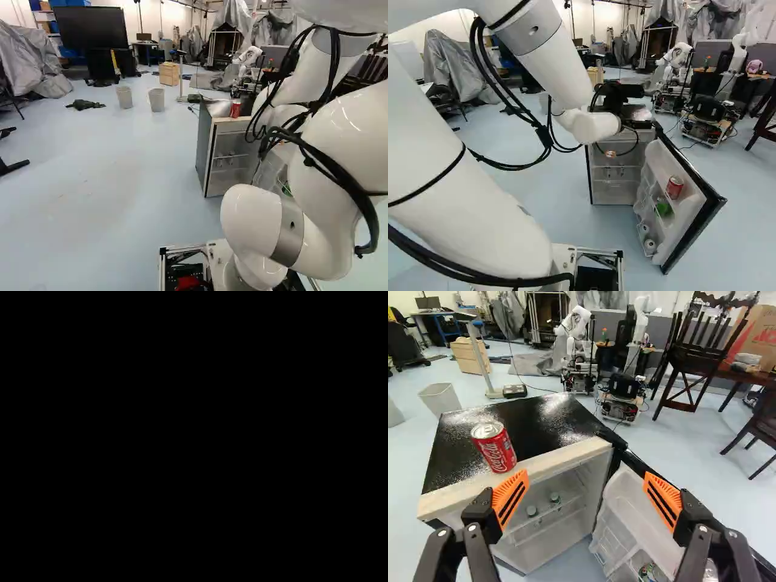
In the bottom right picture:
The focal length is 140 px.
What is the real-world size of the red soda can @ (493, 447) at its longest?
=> 4.4 in.
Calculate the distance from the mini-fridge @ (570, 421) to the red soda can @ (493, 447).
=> 10.2 in.
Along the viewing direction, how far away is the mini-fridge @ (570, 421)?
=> 19.2 in.
